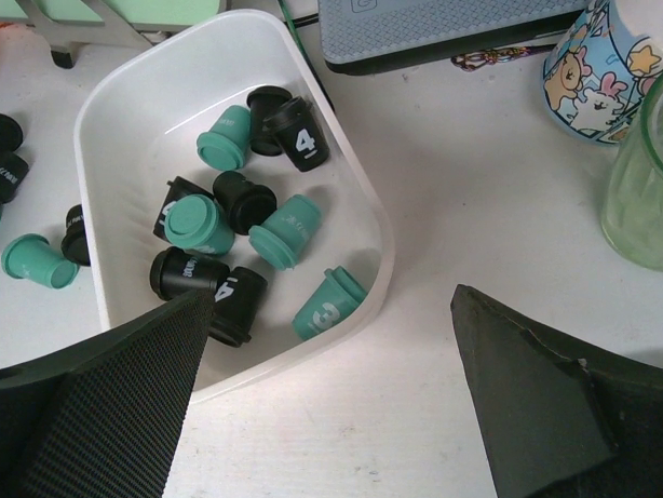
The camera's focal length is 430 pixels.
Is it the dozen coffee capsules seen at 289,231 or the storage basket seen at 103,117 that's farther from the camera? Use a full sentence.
Between the dozen coffee capsules seen at 289,231 and the storage basket seen at 103,117, the more distant from the lens is the storage basket.
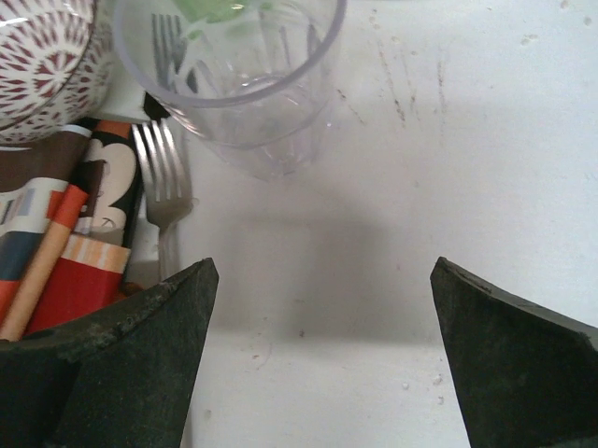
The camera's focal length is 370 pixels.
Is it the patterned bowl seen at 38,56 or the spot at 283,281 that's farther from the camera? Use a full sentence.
Between the patterned bowl seen at 38,56 and the spot at 283,281, the more distant from the lens is the patterned bowl seen at 38,56.
